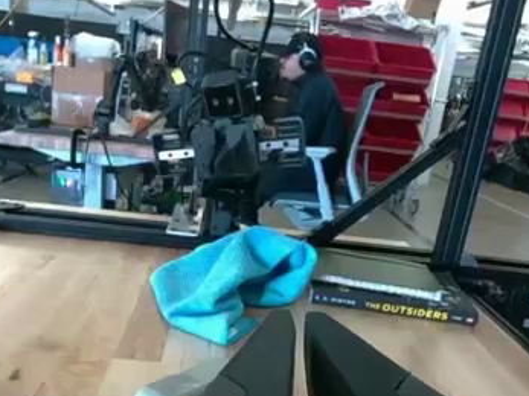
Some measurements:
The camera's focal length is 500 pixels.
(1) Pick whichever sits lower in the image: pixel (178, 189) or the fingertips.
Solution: the fingertips
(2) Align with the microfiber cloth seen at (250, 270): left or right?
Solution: left
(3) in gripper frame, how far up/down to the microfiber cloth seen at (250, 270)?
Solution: 15.6 centimetres down
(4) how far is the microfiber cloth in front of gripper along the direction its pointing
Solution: 40.9 centimetres
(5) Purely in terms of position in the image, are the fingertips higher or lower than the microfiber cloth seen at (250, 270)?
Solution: lower
